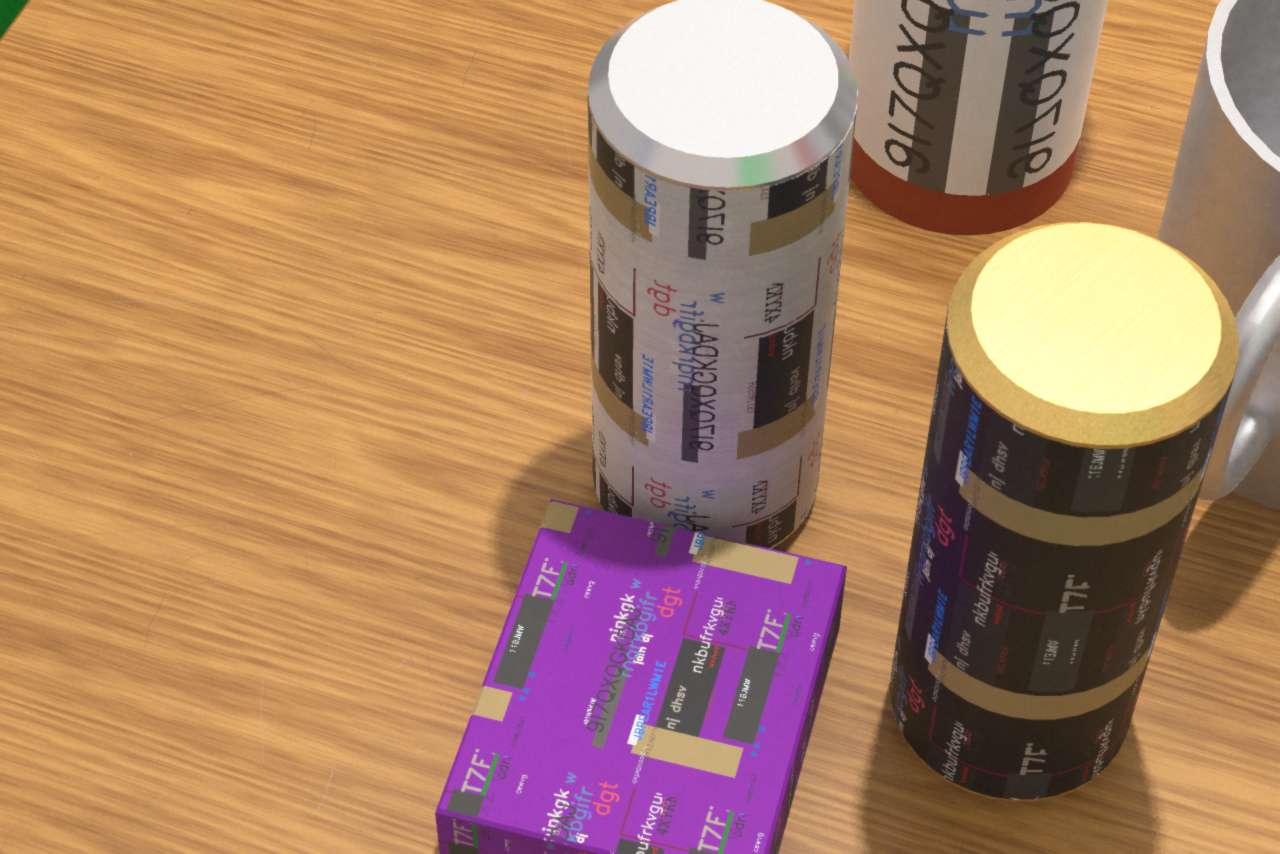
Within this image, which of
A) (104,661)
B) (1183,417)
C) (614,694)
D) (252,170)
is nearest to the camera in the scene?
(1183,417)

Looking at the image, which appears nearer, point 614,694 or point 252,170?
point 614,694

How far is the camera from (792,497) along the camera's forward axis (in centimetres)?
58.4

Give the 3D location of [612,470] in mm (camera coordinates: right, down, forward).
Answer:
(-6, 10, 582)

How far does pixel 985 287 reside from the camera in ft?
1.55

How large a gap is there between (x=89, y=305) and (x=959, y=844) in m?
0.25

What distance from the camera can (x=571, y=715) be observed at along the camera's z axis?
54.0 cm

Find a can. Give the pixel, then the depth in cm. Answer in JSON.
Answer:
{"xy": [1055, 502], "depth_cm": 46.9}

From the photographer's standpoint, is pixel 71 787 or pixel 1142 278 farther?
pixel 71 787

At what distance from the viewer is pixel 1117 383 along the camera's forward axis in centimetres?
45.8

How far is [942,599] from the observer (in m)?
0.51

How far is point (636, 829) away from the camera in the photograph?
52.4 centimetres

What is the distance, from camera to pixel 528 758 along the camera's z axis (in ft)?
1.75

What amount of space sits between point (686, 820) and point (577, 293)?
0.17 m

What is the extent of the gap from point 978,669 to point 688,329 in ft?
0.30

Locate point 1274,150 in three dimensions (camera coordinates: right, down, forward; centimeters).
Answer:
(15.5, -6.8, 63.1)

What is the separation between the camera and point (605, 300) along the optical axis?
1.767ft

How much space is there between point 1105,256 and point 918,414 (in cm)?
15.1
